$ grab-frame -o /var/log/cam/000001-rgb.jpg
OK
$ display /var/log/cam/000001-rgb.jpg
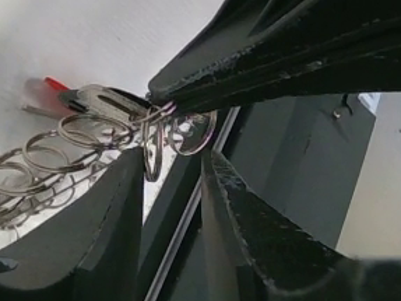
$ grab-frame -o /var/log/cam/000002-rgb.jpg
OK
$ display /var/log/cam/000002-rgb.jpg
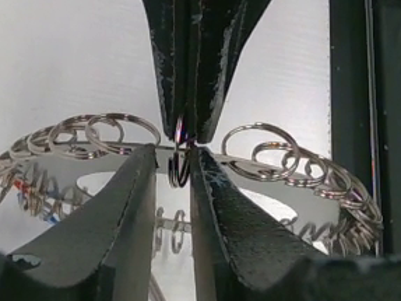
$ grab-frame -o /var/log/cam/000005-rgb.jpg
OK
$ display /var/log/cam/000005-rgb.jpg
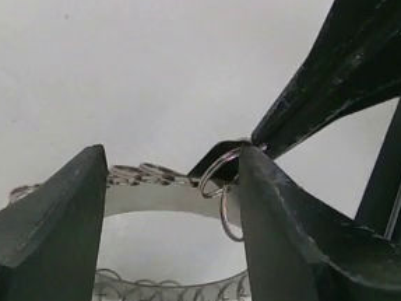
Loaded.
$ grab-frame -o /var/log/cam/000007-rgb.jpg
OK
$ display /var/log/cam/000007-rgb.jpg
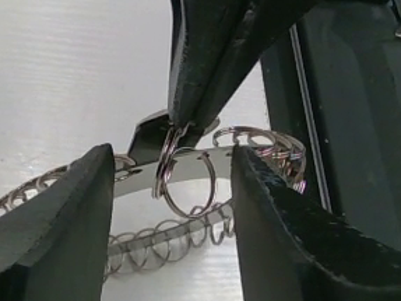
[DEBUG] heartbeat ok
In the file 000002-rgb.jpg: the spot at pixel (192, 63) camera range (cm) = 13.3
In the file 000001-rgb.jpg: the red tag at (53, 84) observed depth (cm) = 28.1
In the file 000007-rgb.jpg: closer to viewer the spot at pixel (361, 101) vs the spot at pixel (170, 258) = spot at pixel (170, 258)
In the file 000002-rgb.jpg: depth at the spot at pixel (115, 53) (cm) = 35.4
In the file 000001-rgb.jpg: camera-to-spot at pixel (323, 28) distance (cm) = 13.3
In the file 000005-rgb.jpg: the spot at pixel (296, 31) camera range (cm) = 50.6
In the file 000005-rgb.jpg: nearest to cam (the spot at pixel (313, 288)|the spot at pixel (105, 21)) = spot at pixel (313, 288)
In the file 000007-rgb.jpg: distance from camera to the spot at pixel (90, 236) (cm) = 11.4
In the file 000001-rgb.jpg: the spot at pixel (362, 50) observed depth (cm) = 13.4
